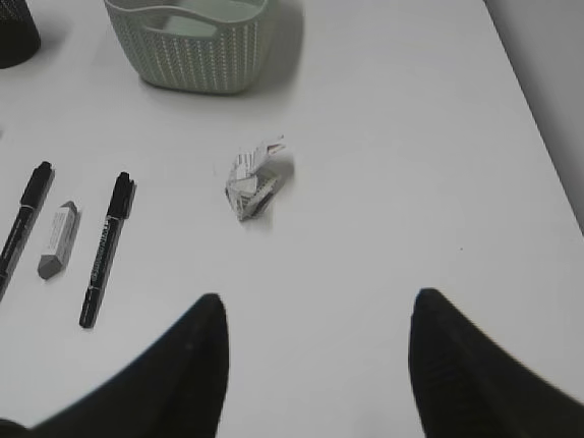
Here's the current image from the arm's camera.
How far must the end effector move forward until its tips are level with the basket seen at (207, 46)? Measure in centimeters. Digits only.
37.4
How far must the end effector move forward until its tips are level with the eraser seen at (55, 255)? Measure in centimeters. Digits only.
22.6
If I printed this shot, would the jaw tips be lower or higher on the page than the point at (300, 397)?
higher
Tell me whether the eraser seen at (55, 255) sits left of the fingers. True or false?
true
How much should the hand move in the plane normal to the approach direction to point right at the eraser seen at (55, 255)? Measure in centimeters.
left 18.8; down 9.6
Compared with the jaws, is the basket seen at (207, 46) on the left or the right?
left
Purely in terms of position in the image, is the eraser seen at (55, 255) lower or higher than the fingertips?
higher
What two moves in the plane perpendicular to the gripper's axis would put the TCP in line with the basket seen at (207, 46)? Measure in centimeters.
left 9.5; up 3.4
